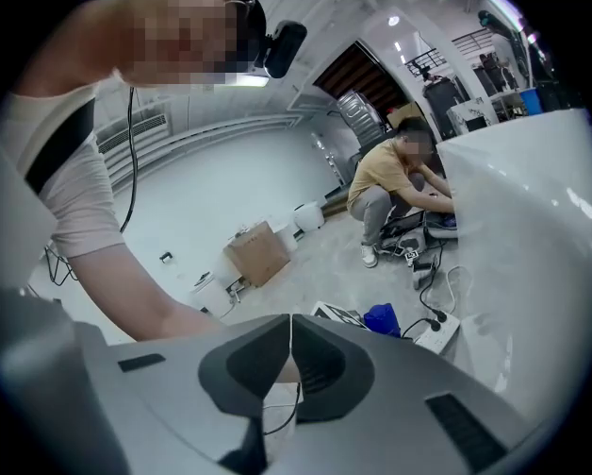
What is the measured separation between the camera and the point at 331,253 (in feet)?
4.755

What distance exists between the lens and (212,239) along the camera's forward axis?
2.163m

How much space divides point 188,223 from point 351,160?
520.1 cm

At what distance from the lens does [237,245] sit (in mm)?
1615

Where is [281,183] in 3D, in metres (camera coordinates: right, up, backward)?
(-0.317, 1.182, -3.036)

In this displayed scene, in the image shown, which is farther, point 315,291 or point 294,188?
point 294,188

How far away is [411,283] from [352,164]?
5168mm

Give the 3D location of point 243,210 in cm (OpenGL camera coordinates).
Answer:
(-95.7, 50.7, -251.3)

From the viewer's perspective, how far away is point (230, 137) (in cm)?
240.0

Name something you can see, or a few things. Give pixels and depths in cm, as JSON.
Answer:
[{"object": "bottle", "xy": [382, 319], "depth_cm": 18.5}, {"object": "cardboard box", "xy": [258, 253], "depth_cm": 172.4}]

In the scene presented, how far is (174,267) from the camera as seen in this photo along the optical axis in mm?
1776

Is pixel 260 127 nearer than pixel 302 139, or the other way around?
pixel 260 127

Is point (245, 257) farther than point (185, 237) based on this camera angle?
No

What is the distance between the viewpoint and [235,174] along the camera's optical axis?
2.497 meters

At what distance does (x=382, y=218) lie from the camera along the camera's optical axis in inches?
31.92

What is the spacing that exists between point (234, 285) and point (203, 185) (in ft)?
5.899

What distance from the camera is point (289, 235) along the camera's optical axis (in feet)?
7.488

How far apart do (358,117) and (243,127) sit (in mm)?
2251
